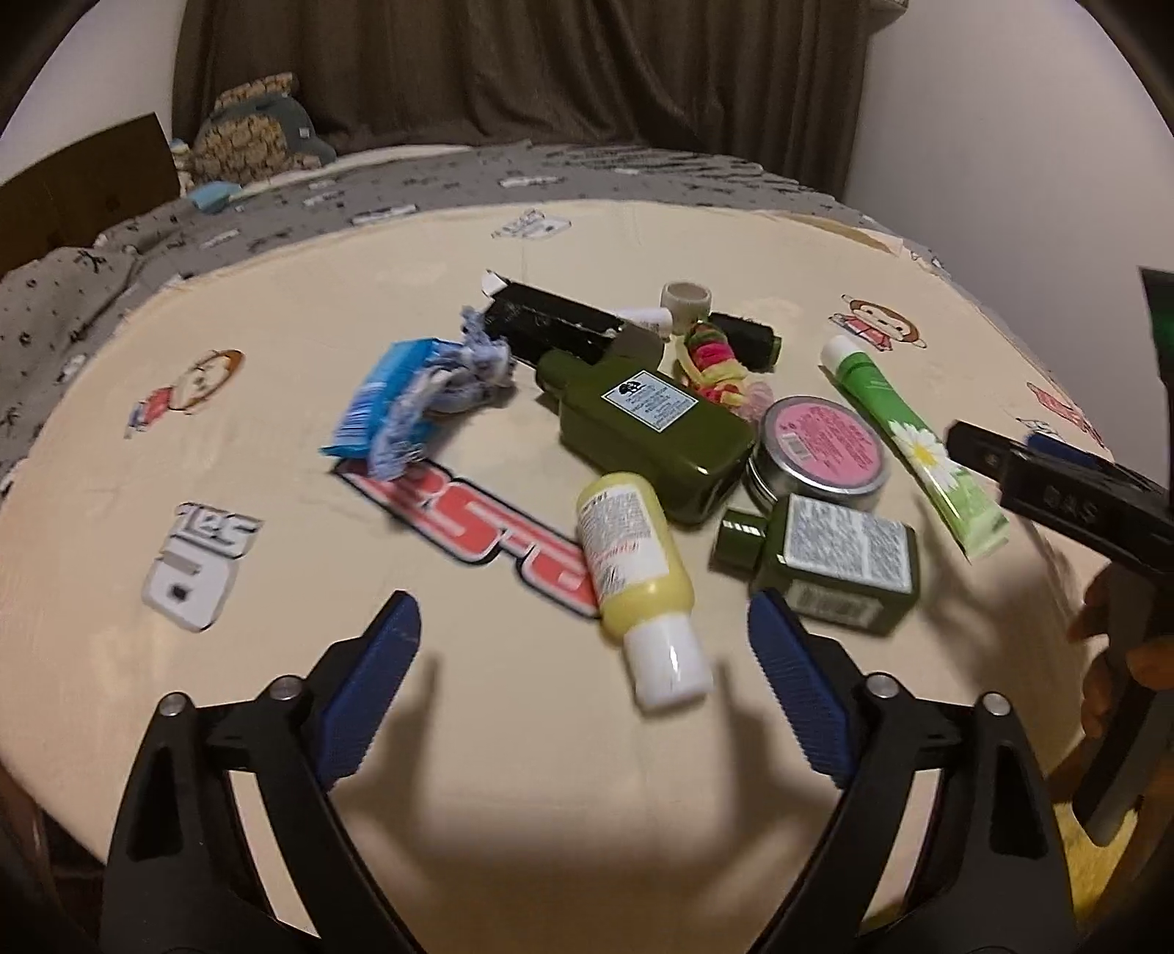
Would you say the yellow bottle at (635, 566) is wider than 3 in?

No

